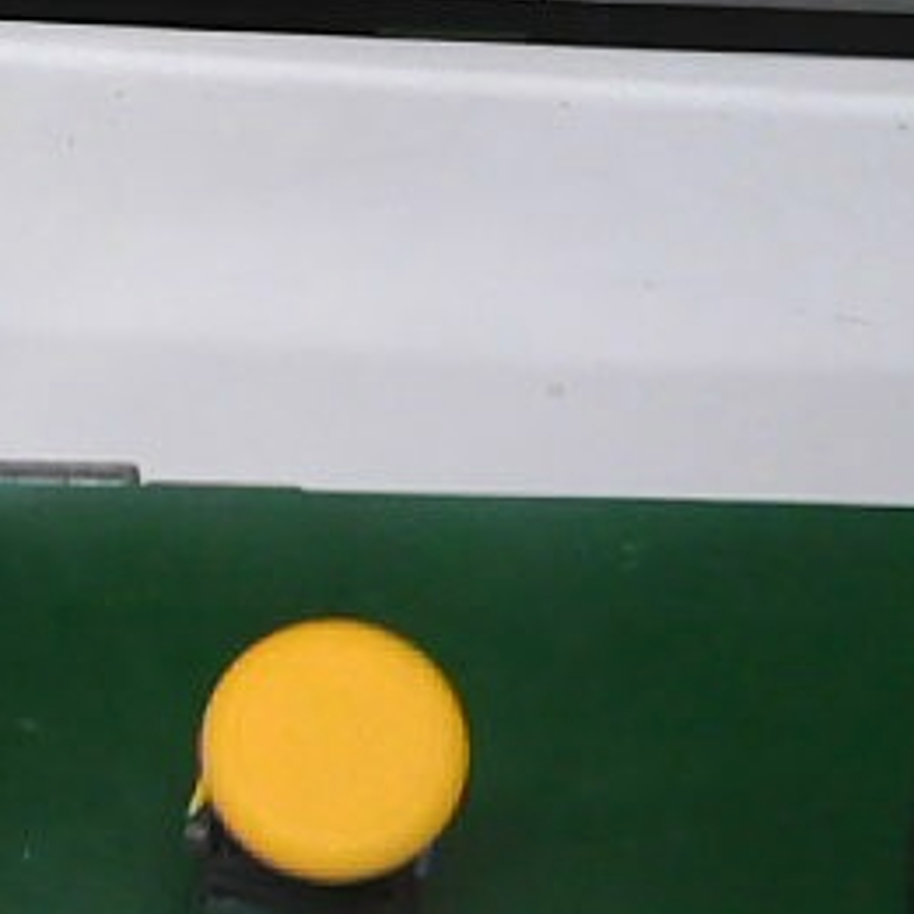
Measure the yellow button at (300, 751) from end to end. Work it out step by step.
True size: about 4.1 cm
Endpoints: (201, 751), (467, 751)
Apparent size = 467 - 201 = 266 px
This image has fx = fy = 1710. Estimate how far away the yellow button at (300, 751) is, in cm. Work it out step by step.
Depth = focal length * true size / apparent size = 1710 * 4.1 / 266 = 26.4 cm
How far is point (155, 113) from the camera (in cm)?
47.7
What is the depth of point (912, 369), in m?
0.44
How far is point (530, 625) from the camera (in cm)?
33.3
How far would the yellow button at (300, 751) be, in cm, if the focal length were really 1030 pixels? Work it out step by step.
Depth = focal length * true size / apparent size = 1030 * 4.1 / 266 = 15.9 cm
